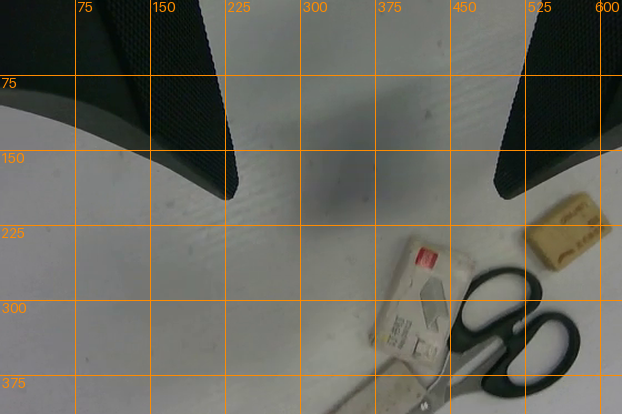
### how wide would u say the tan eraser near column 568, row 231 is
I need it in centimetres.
2.4 cm

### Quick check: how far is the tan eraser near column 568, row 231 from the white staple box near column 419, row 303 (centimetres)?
7.4 cm

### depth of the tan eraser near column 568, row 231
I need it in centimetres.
19.2 cm

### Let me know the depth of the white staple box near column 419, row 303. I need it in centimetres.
19.0 cm

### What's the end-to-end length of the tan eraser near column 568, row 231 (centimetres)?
3.4 cm

